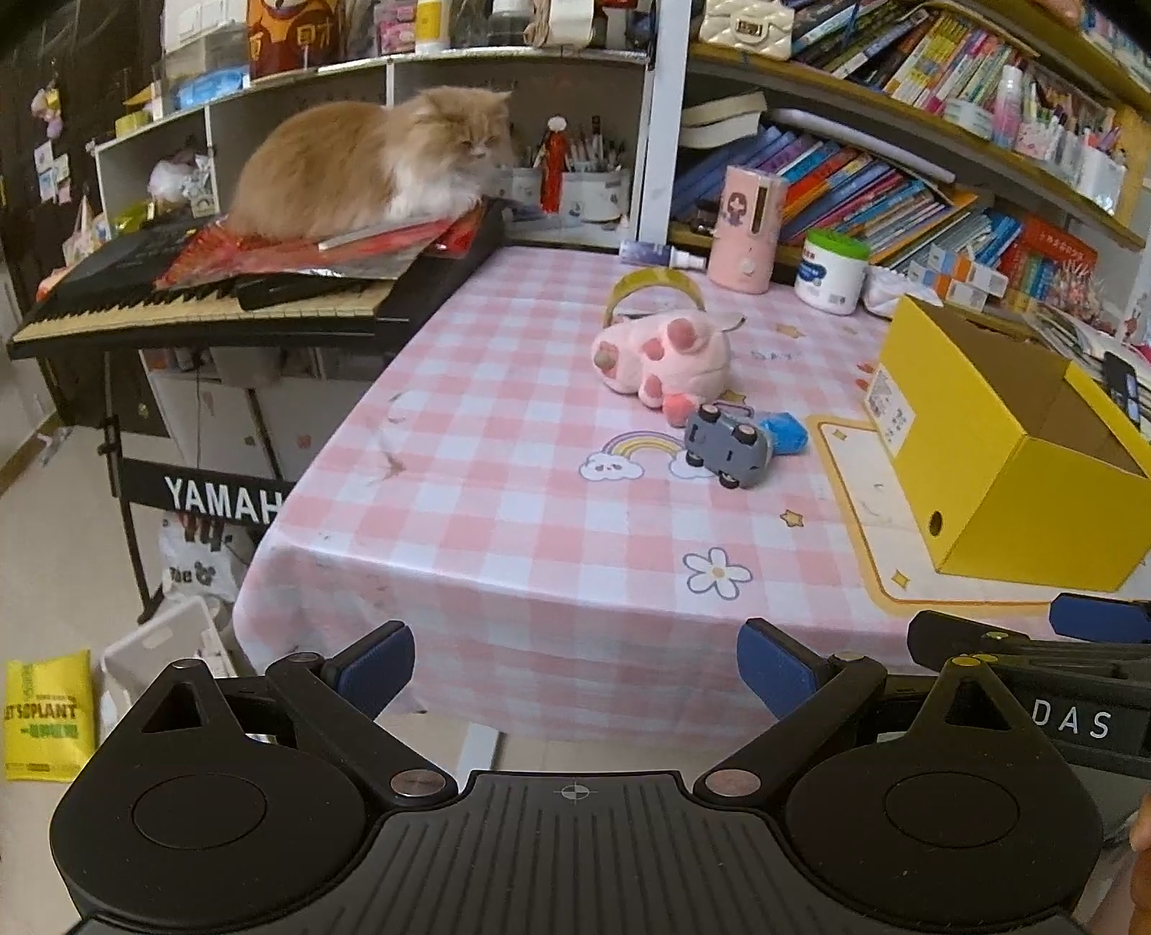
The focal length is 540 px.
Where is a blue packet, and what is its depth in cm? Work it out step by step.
Location: (786, 434)
Opposite edges: (775, 413), (796, 454)
Apparent size = sqrt((796 - 775)^2 + (454 - 413)^2) = 46 px
Physical size: about 3.4 cm
Depth = focal length * physical size / apparent size = 540 * 3.4 / 46 = 39.9 cm
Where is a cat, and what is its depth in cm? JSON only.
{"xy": [375, 162], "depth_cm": 54.5}
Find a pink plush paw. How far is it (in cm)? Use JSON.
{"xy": [666, 357], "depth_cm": 37.7}
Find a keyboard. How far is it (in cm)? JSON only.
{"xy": [216, 303], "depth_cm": 52.7}
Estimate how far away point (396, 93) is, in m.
0.62
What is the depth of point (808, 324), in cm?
59.5
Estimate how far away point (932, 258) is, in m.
0.67
